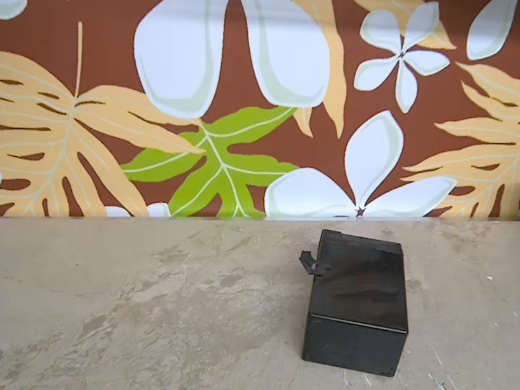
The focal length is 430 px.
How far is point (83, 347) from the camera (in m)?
0.312
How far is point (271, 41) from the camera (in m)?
0.404
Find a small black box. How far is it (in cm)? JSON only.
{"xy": [355, 315], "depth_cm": 29.2}
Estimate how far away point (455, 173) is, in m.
0.509
